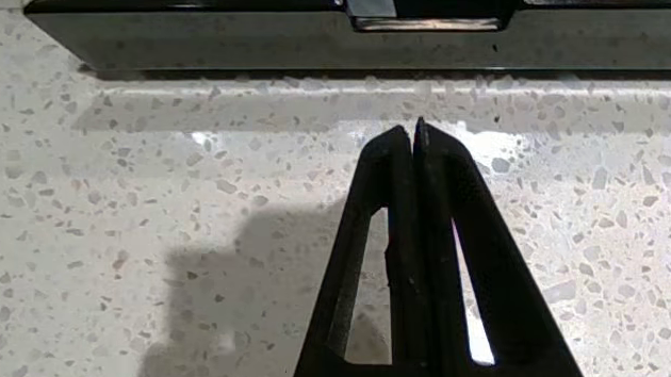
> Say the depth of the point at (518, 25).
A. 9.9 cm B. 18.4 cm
B
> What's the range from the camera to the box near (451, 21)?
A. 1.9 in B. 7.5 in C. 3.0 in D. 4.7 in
B
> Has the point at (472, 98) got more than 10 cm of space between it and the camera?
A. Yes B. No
A
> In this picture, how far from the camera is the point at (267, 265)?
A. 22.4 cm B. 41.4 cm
A
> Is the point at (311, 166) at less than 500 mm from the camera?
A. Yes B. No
A
